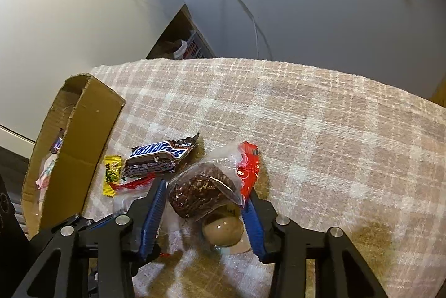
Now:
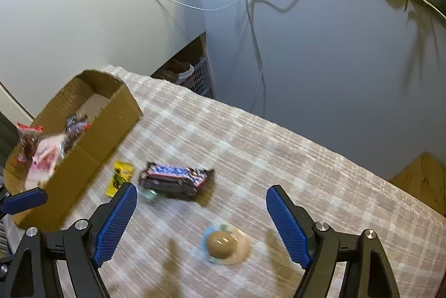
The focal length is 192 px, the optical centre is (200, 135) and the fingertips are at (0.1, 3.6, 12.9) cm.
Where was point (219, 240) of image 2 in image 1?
[218, 225]
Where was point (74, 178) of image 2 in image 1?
[72, 188]
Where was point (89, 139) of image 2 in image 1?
[70, 142]
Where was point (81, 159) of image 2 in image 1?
[72, 166]
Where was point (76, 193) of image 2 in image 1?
[82, 202]
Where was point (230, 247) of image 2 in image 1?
[234, 232]
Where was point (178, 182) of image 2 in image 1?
[155, 160]
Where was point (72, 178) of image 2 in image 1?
[69, 189]
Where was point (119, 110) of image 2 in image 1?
[93, 104]
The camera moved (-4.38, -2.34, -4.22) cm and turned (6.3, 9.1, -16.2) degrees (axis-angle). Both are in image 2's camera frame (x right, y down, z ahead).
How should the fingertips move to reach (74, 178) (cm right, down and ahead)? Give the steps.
Same point in image 1: (72, 188)
Lens distortion: too large to triangulate
Depth ≈ 20.1 cm
Right of the camera ≈ -15.9 cm
Down from the camera ≈ 5.5 cm
Offset = (right, down, depth) − fingertips = (-15.9, 5.5, 20.1) − (0.1, 3.6, 12.9) = (-16.0, 1.9, 7.2) cm
Between the fingers? no
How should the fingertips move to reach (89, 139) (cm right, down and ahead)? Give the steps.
Same point in image 1: (70, 142)
Lens distortion: too large to triangulate
Depth ≈ 20.6 cm
Right of the camera ≈ -13.5 cm
Down from the camera ≈ 0.5 cm
Offset = (right, down, depth) − fingertips = (-13.5, 0.5, 20.6) − (0.1, 3.6, 12.9) = (-13.6, -3.1, 7.7) cm
Between the fingers? no
